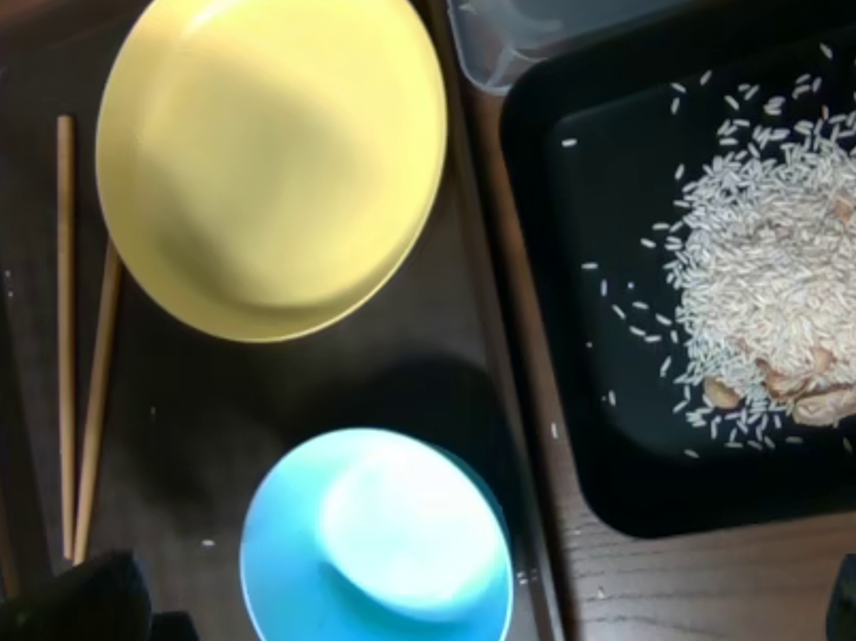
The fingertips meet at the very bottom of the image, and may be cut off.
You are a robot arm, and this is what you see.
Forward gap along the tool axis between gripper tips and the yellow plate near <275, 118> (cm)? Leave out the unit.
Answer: 28.3
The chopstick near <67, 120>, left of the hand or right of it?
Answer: left
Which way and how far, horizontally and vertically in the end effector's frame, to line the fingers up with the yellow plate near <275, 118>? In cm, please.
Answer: left by 10.1, up by 3.9
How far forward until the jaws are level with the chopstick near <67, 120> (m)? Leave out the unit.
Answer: 0.315
